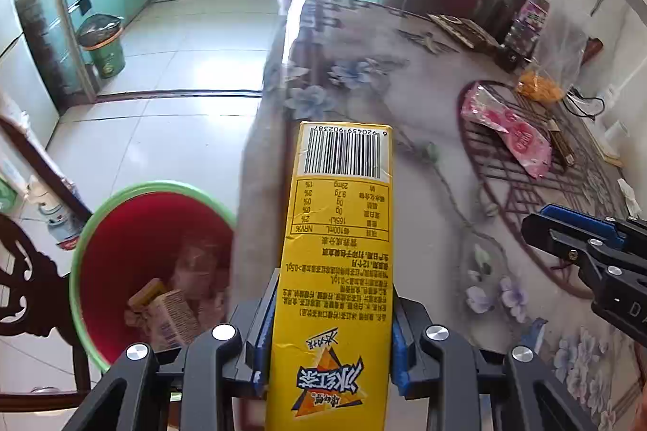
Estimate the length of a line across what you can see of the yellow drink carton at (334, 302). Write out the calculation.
Real size ≈ 3.6 cm
Endpoints: (277, 297), (393, 308)
Size in pixels = √((393 - 277)² + (308 - 297)²) = 117 px
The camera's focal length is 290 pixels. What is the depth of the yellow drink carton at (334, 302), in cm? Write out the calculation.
Distance = focal length × real size / size in pixels = 290 × 3.6 / 117 = 8.9 cm
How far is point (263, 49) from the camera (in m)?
1.562
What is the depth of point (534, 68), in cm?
43.6
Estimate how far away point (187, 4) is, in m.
1.785
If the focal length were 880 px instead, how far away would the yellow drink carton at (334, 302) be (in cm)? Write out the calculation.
Distance = focal length × real size / size in pixels = 880 × 3.6 / 117 = 27.1 cm
